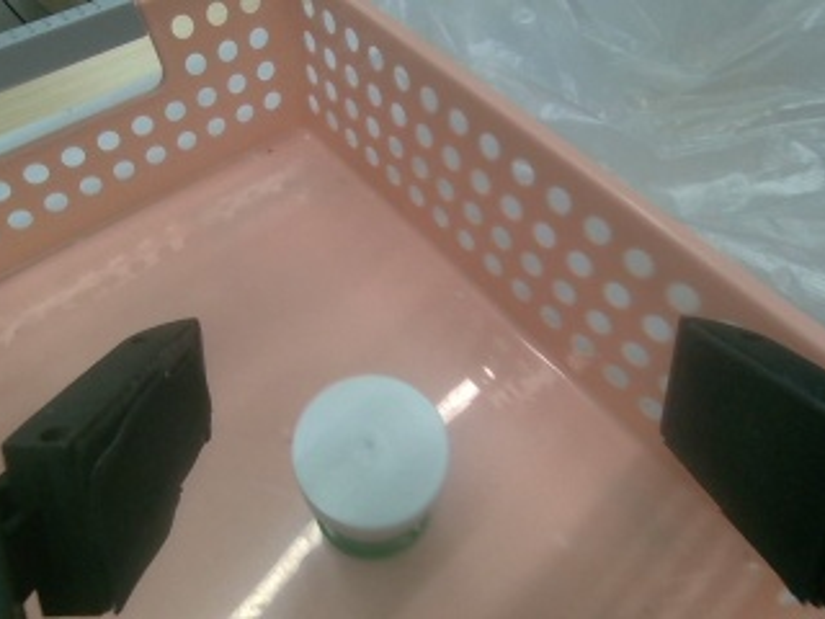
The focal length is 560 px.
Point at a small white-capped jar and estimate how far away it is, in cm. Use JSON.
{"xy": [372, 465], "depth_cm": 14.0}
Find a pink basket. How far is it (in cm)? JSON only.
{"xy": [555, 243], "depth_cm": 18.2}
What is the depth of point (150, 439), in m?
0.07
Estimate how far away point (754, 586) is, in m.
0.18
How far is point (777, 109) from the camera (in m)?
0.29
